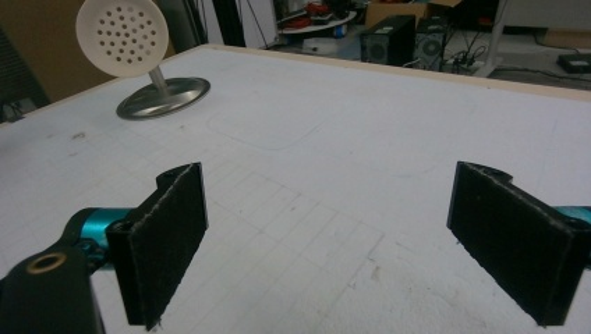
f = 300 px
* **point x=268, y=171 vs point x=339, y=201 nearer:** point x=339, y=201
* **depth at point x=430, y=260 (cm):** 19.2
* **estimated depth of point x=353, y=53 (cm):** 249.3
* **depth at point x=269, y=22 (cm):** 250.9
